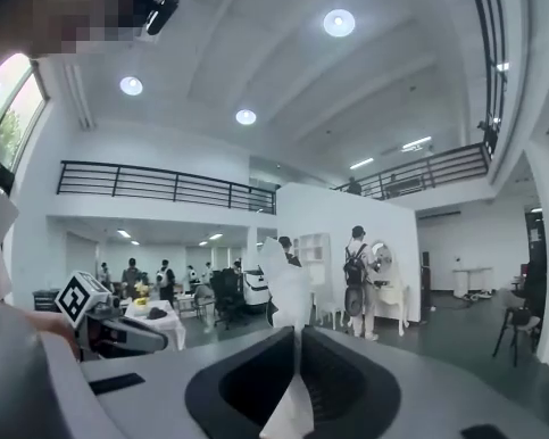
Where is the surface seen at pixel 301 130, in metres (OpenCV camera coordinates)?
(0.925, -3.309, 5.976)

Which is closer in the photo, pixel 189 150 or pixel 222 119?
pixel 189 150

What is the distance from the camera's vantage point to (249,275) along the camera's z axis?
394.8cm

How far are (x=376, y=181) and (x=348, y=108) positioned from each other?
2.57 meters

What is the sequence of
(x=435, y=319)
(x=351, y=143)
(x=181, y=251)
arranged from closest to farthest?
(x=435, y=319) < (x=351, y=143) < (x=181, y=251)

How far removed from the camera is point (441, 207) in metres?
2.90

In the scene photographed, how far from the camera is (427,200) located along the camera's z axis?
3.08m

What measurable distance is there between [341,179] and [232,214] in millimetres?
5683

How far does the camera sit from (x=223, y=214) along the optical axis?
14.682 feet

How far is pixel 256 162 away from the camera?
618.3 cm

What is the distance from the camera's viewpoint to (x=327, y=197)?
388.6cm

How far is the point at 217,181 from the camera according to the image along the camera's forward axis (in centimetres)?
470.7

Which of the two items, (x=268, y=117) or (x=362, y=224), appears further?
(x=268, y=117)

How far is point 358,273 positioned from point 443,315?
7.613ft

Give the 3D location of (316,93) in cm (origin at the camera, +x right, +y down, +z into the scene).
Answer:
(111.4, -375.1, 444.5)

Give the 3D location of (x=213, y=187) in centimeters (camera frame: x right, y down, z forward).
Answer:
(-168.8, -89.9, 467.8)

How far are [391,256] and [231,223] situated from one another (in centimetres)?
382.5

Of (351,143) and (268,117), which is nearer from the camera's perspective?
(268,117)

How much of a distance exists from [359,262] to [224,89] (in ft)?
18.11

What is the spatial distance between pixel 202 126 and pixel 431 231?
7312mm

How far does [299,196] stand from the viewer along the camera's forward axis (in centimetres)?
461.9

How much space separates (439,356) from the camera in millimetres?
1085

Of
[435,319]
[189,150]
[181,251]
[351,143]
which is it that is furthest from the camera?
[181,251]
